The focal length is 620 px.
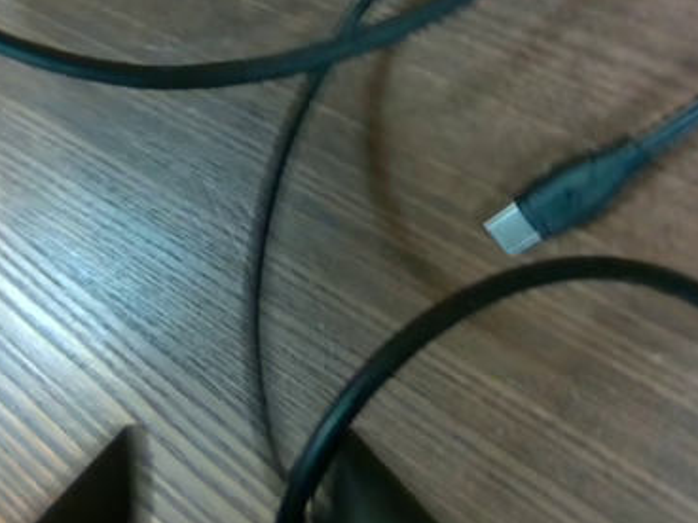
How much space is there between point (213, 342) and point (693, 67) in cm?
11.3

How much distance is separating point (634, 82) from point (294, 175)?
0.217 feet

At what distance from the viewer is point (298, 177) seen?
0.14 metres

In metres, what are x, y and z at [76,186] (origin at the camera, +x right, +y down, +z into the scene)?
(-0.074, -0.020, 0.158)

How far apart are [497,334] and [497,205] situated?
2.6 centimetres

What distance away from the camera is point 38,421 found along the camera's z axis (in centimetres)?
17.9

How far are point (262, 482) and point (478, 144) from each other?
0.10 meters

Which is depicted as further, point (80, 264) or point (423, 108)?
point (80, 264)

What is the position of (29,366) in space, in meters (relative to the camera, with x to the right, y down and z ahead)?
(-0.097, 0.033, 0.176)

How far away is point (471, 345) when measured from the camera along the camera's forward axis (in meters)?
0.13

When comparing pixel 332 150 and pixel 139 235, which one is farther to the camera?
pixel 139 235

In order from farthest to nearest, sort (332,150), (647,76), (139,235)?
(139,235), (332,150), (647,76)

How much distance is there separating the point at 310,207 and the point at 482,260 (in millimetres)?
38

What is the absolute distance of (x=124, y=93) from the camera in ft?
0.49

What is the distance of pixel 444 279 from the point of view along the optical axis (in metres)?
0.13

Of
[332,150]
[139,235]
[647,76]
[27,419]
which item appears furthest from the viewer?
[27,419]

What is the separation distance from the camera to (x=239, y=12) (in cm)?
13.5

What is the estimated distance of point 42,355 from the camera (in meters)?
0.17

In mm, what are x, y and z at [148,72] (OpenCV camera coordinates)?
(-49, -47, 145)

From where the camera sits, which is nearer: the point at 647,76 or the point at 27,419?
the point at 647,76

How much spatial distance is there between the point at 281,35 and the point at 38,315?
0.11 meters

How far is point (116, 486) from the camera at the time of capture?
7.0 cm

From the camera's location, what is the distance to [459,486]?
0.452ft
